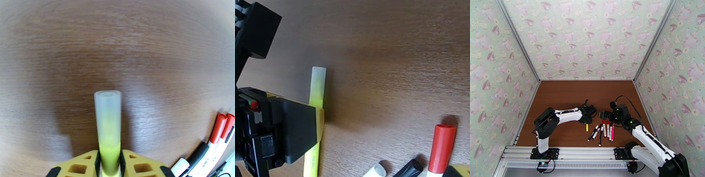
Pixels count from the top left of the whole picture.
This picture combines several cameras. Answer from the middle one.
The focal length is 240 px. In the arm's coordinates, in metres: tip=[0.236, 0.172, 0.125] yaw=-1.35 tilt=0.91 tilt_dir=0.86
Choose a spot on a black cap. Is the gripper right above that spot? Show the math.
Black cap: at (403, 171)
Spot straight below the gripper: (431, 141)
Error right in the picture ≈ -0.025 m
Error up in the picture ≈ -0.028 m
Picture right, in the arm's axes = (cos(yaw), sin(yaw)) = (cos(-1.35), sin(-1.35)) = (0.219, -0.976)
Picture up, in the arm's axes = (-sin(yaw), cos(yaw)) = (0.976, 0.219)
Move = error right × picture right + error up × picture up = -0.025 × (0.219, -0.976) + (-0.028) × (0.976, 0.219) = (-0.033, 0.018) m
Target = tip + move = (0.236, 0.172) + (-0.033, 0.018) = (0.203, 0.190) m
Distance to move = √((-0.033)² + 0.018²) = 0.038 m
Lined up (within 0.02 m)? 0.038 ≥ 0.02, so no
